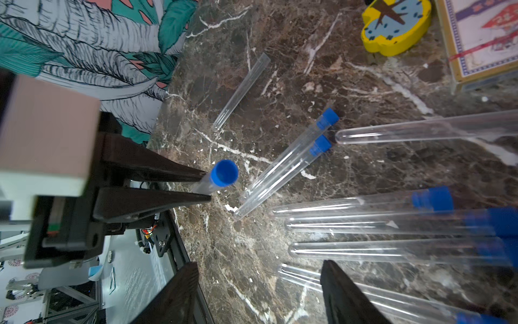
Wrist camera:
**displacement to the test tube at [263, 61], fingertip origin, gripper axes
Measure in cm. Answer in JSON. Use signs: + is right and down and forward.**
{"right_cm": 0.8, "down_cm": -9.8, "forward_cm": 25.0}

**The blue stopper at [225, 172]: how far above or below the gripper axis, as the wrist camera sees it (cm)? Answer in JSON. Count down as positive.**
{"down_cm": -3.4}

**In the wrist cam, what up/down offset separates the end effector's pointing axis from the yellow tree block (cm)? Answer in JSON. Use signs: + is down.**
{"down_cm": -12.3}

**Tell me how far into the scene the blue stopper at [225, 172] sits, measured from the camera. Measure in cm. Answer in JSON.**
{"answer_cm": 11.3}

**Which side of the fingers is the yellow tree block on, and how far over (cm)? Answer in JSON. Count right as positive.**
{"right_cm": 12.0}

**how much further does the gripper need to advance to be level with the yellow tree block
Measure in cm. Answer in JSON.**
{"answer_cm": 13.2}

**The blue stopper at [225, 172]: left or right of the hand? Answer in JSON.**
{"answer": "left"}

